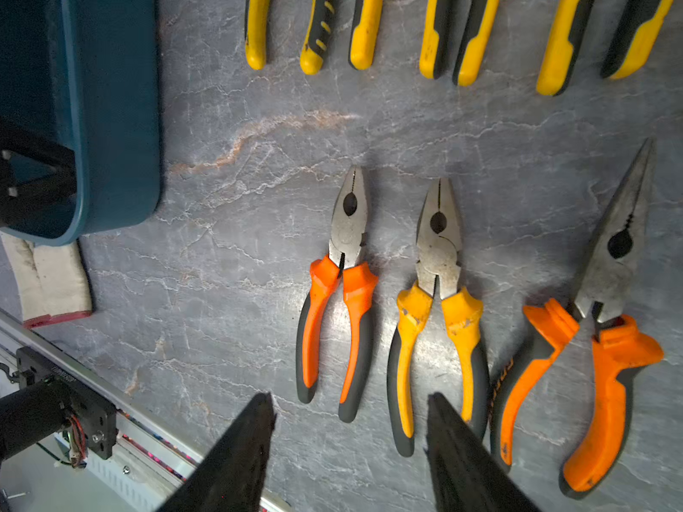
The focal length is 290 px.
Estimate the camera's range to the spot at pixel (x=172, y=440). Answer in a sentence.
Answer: The spot at pixel (x=172, y=440) has a depth from the camera of 31.1 cm.
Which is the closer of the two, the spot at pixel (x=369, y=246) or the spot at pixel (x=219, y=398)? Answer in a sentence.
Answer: Depth-wise, of the spot at pixel (x=369, y=246) and the spot at pixel (x=219, y=398), the nearer is the spot at pixel (x=369, y=246).
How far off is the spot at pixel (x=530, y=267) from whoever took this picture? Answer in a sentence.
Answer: The camera sees the spot at pixel (x=530, y=267) at a depth of 15.4 cm.
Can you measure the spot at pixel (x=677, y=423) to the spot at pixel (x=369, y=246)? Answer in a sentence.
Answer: A straight line from the spot at pixel (x=677, y=423) to the spot at pixel (x=369, y=246) would be 17.5 cm long.
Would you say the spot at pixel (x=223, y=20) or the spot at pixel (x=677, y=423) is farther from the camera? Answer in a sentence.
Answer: Measured from the camera, the farther of the spot at pixel (x=223, y=20) and the spot at pixel (x=677, y=423) is the spot at pixel (x=223, y=20).
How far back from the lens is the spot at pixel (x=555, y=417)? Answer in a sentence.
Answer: Relative to the camera, the spot at pixel (x=555, y=417) sits at a depth of 16.1 cm.
